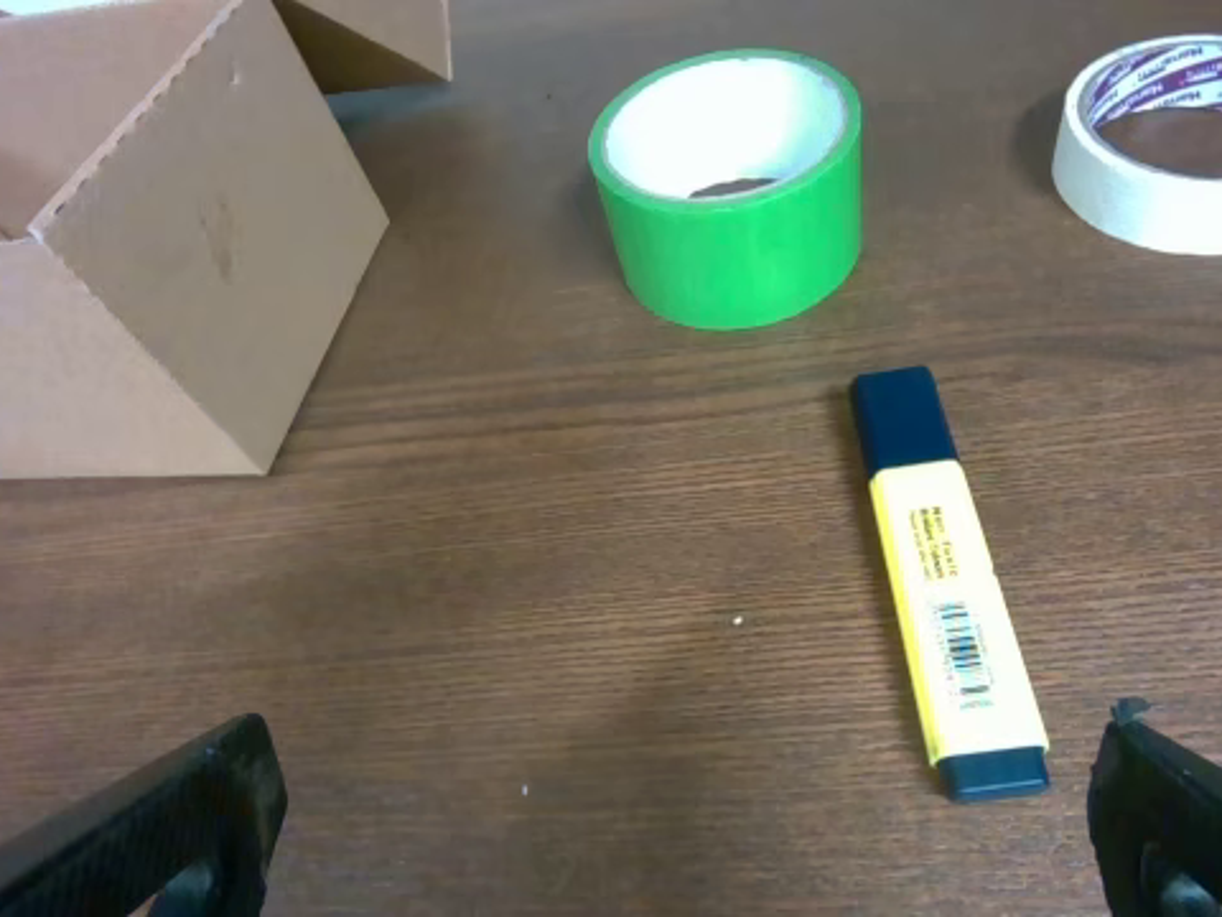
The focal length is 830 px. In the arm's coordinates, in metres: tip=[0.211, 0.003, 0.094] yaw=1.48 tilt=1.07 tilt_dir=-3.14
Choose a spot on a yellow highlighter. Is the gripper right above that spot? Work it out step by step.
Yellow highlighter: at (968, 678)
Where the gripper would land: (766, 905)
Gap right in the picture: about 0.049 m
Gap up in the picture: about 0.043 m
Picture right, in the arm's axes = (cos(yaw), sin(yaw)) = (cos(1.48), sin(1.48)) = (0.091, 0.996)
Picture up, in the arm's axes = (-sin(yaw), cos(yaw)) = (-0.996, 0.091)
Move = gap right * picture right + gap up * picture up = 0.049 * (0.091, 0.996) + 0.043 * (-0.996, 0.091) = (-0.038, 0.053) m
Target = tip + move = (0.211, 0.003) + (-0.038, 0.053) = (0.173, 0.056) m
Length of the move = sqrt((-0.038)^2 + 0.053^2) = 0.065 m
Lined up (within 0.02 m)? 0.065 >= 0.02, so no
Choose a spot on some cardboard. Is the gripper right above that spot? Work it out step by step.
Cardboard: at (131, 217)
Where the gripper would land: (766, 905)
Gap right in the picture: about -0.159 m
Gap up in the picture: about 0.155 m
Picture right, in the arm's axes = (cos(yaw), sin(yaw)) = (cos(1.48), sin(1.48)) = (0.091, 0.996)
Picture up, in the arm's axes = (-sin(yaw), cos(yaw)) = (-0.996, 0.091)
Move = gap right * picture right + gap up * picture up = -0.159 * (0.091, 0.996) + 0.155 * (-0.996, 0.091) = (-0.169, -0.144) m
Target = tip + move = (0.211, 0.003) + (-0.169, -0.144) = (0.042, -0.141) m
Length of the move = sqrt((-0.169)^2 + (-0.144)^2) = 0.222 m
Lined up (within 0.02 m)? 0.222 >= 0.02, so no
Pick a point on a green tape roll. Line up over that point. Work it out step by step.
Green tape roll: at (726, 138)
Where the gripper would land: (766, 905)
Gap right in the picture: about -0.001 m
Gap up in the picture: about 0.250 m
Picture right, in the arm's axes = (cos(yaw), sin(yaw)) = (cos(1.48), sin(1.48)) = (0.091, 0.996)
Picture up, in the arm's axes = (-sin(yaw), cos(yaw)) = (-0.996, 0.091)
Move = gap right * picture right + gap up * picture up = -0.001 * (0.091, 0.996) + 0.250 * (-0.996, 0.091) = (-0.249, 0.022) m
Target = tip + move = (0.211, 0.003) + (-0.249, 0.022) = (-0.038, 0.025) m
Length of the move = sqrt((-0.249)^2 + 0.022^2) = 0.250 m
Lined up before the move (within 0.02 m)? 0.250 >= 0.02, so no
